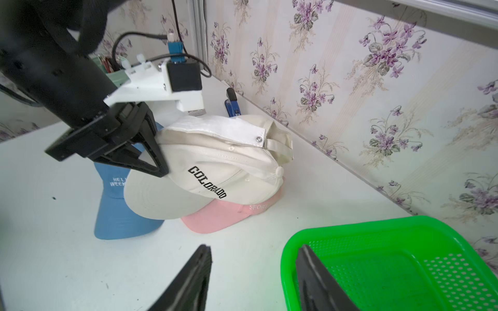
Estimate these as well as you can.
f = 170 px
If the two vertical halves of the frame changed places, would the part of the green basket @ x=363, y=228 be found to the left of the centre line?
Yes.
Suppose the gripper grabbed at its current spot and missed the pink cap @ x=215, y=221; from the camera's view, was the pink cap @ x=215, y=221 to the left or right of the miss?
Left.
If each half of the frame held a separate inventory, which half's inventory, right or left, would be missing the green basket @ x=363, y=228?
Left.
